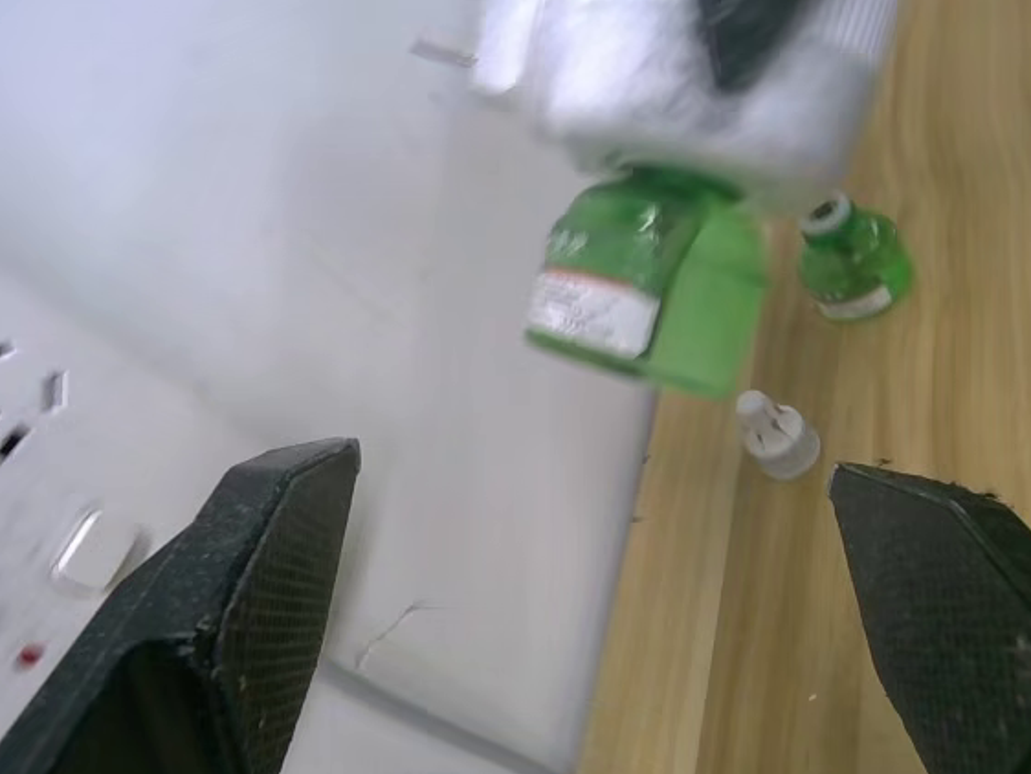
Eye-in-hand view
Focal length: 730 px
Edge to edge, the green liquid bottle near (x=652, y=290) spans 4.6 centimetres.
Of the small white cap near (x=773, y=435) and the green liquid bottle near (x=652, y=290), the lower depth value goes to the green liquid bottle.
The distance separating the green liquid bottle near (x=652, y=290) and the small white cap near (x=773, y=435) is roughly 19.8 centimetres.
